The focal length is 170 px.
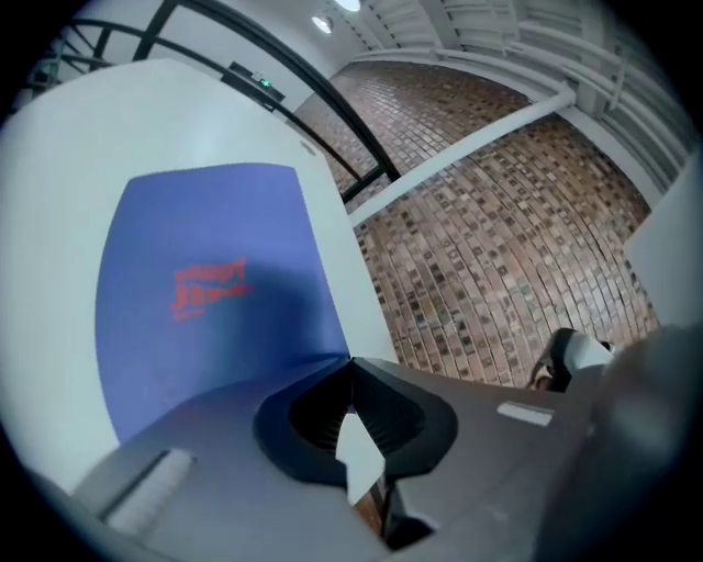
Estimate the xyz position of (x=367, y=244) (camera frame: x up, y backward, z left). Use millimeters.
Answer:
(247, -1149, -110)

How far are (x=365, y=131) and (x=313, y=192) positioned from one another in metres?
0.728

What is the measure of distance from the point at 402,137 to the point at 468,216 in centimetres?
95.5

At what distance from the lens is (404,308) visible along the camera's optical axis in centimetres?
91.6

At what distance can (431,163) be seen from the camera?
2.541 ft

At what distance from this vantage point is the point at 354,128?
0.685 meters

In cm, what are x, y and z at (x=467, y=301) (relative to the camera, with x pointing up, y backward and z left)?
(-11.0, -72.5, -57.4)

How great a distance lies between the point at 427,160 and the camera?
782 mm

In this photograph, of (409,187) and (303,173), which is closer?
(303,173)

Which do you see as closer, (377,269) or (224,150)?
(224,150)

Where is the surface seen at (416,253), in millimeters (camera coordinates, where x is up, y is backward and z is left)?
(153, -928, -380)

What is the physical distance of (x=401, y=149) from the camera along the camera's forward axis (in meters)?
1.114

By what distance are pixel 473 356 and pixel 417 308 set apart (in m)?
0.376

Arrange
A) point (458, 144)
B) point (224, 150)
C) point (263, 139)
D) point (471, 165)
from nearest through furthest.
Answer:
point (224, 150)
point (263, 139)
point (458, 144)
point (471, 165)

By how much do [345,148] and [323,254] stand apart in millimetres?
1894

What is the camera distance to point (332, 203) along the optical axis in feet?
1.185

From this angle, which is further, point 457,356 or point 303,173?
point 457,356

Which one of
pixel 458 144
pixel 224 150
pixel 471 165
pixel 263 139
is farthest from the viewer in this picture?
pixel 471 165

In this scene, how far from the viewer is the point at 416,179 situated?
33.07 inches

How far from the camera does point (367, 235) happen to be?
116.3 centimetres

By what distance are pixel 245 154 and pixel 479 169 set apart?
118.8cm

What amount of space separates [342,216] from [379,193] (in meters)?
0.708

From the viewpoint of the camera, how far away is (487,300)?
669 mm
